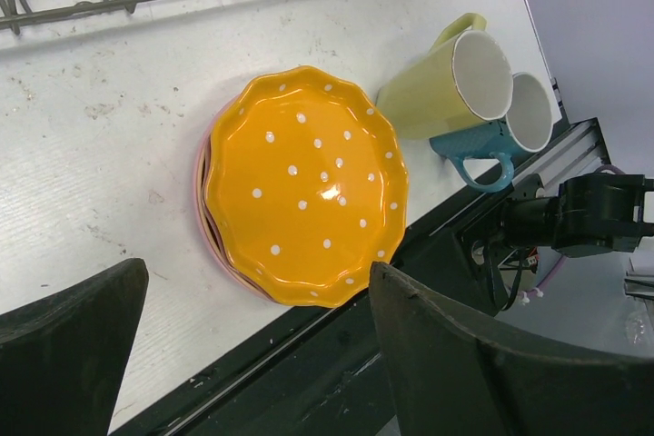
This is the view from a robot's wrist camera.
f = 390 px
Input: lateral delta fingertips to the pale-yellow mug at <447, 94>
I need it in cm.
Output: 15.6 centimeters to the right
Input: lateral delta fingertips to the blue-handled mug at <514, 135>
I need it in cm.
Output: 24.0 centimeters to the right
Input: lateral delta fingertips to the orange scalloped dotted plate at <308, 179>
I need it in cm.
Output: 3.5 centimeters to the right
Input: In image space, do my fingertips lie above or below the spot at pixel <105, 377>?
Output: above
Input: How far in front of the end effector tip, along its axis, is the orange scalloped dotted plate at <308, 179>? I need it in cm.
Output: around 15.8 centimeters
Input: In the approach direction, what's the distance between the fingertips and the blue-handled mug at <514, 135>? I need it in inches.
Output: around 8.9 inches
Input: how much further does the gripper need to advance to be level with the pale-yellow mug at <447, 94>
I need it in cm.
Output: around 22.1 centimeters
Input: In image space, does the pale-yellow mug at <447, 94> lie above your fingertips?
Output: yes
